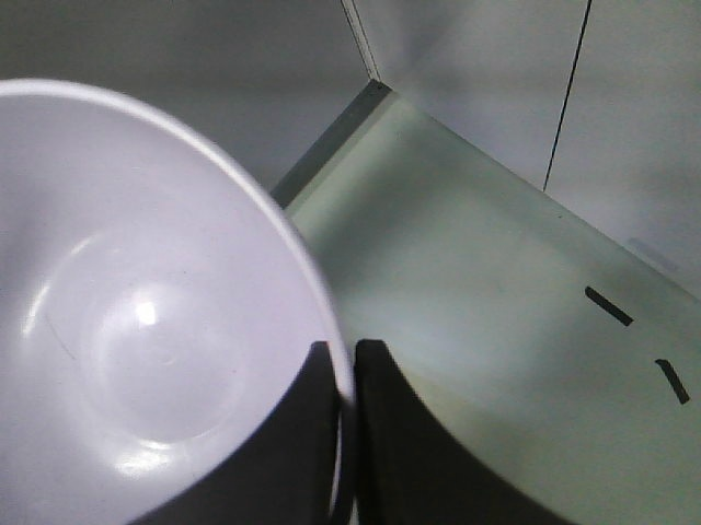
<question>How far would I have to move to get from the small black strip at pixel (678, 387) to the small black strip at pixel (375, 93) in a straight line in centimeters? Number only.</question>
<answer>85.3</answer>
